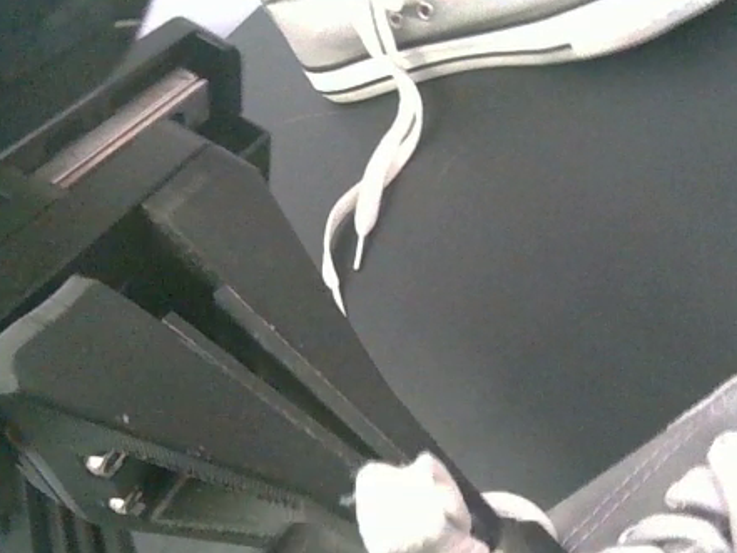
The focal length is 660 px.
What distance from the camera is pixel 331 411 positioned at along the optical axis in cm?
10.1

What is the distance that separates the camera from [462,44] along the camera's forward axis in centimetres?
33.6

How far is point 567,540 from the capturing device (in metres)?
0.16

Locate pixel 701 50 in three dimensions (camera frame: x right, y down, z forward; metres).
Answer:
(0.143, -0.097, 0.282)

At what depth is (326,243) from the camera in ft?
1.08

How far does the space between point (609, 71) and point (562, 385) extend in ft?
0.52

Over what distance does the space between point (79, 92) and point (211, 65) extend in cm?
2.8

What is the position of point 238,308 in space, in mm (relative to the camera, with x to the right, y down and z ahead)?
(-20, 5, 101)

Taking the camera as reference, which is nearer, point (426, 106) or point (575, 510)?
point (575, 510)

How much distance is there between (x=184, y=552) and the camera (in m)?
0.28

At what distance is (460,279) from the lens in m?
0.28

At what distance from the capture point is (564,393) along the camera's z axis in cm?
22.8

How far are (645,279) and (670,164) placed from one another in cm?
5.4

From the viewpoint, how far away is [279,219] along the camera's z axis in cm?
10.8

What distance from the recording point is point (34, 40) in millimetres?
83

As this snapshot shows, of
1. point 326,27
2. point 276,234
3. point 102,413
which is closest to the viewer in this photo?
point 102,413

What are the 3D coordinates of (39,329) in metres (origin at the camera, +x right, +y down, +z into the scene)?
(-0.043, 0.007, 0.086)

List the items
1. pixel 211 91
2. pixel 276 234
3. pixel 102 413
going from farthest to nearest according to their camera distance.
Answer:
1. pixel 211 91
2. pixel 276 234
3. pixel 102 413

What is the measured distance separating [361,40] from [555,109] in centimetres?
11.2

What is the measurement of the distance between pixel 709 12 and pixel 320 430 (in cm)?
28.6

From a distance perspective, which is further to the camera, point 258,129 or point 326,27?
point 326,27

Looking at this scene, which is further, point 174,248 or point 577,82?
point 577,82

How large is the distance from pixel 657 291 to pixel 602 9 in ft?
0.43
